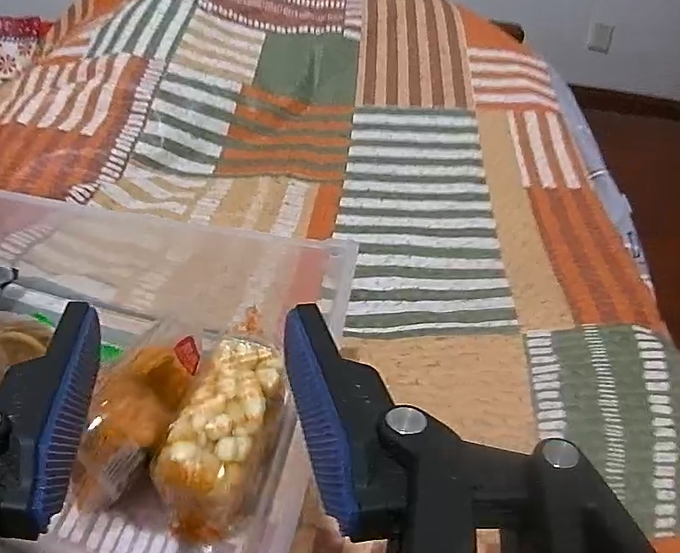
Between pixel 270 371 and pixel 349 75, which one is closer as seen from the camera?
pixel 270 371

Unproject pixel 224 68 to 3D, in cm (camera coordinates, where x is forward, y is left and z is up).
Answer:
(50.2, 11.1, 20.9)

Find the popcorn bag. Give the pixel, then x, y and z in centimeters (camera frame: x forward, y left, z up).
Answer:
(222,413), at (19.6, 4.2, -5.3)

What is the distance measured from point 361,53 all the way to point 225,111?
0.576 ft

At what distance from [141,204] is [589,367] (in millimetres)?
346

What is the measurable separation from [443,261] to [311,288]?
15.2 cm

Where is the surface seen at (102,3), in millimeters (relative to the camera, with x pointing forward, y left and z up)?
(626, 322, 383)

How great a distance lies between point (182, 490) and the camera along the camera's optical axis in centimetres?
17.7

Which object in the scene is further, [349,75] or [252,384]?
[349,75]

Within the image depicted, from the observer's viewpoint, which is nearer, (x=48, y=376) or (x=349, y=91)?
(x=48, y=376)

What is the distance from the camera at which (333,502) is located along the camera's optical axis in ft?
0.27

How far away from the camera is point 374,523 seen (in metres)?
0.08

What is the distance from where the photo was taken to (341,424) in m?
0.09

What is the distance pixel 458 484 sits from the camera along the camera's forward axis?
0.249 feet

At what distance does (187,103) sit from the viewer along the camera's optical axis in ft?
1.54

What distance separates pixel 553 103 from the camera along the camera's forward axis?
0.51 m

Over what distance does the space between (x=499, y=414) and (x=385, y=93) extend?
373 millimetres

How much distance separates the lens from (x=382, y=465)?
3.24 inches
